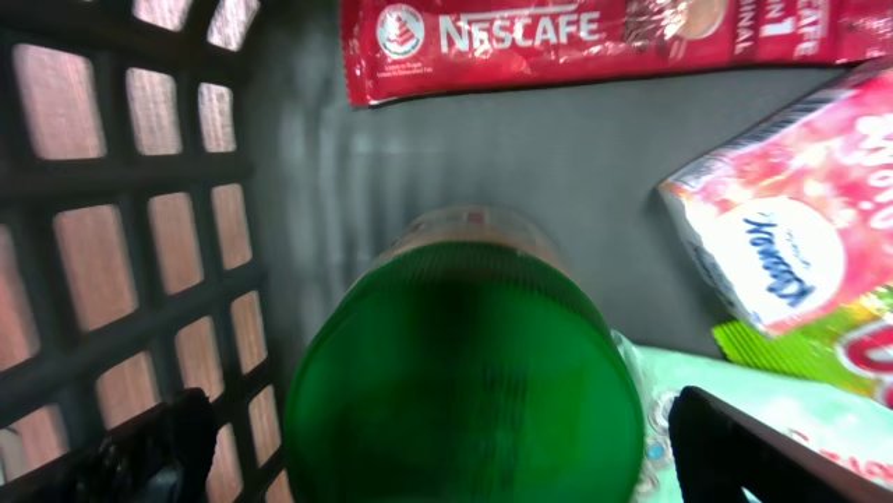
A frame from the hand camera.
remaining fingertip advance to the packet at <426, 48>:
0.077 m
